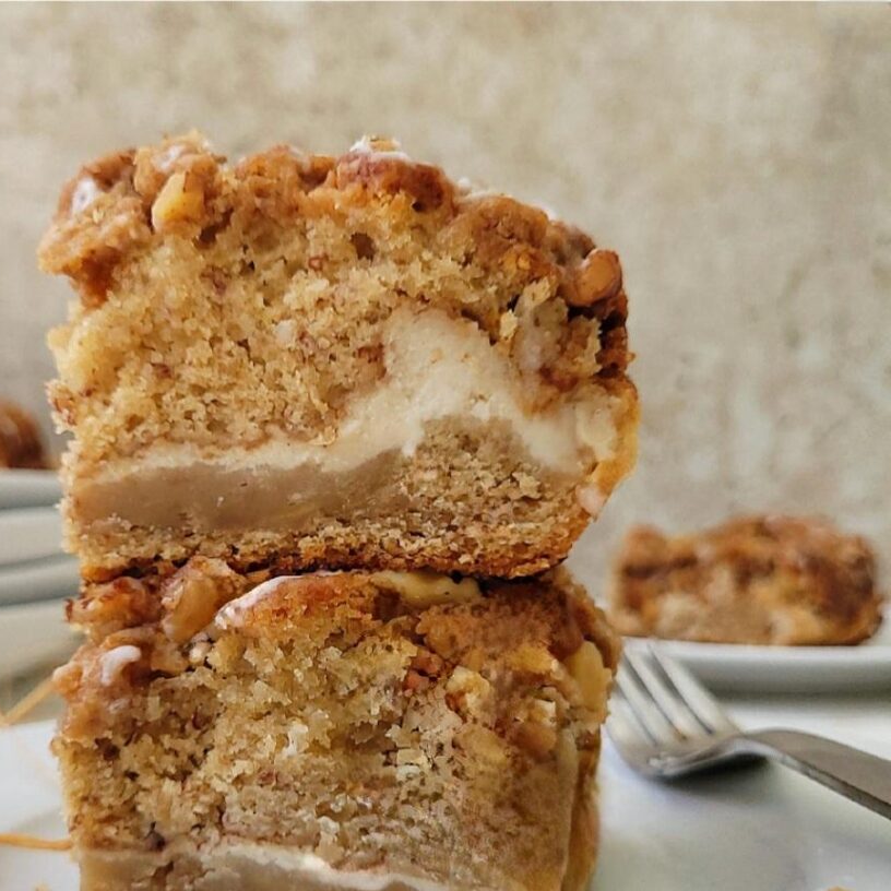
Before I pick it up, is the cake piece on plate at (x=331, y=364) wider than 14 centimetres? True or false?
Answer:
False
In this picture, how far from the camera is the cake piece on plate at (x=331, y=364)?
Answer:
The depth is 20.2 centimetres.
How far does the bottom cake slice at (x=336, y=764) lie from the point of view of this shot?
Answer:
20.2 centimetres or so.
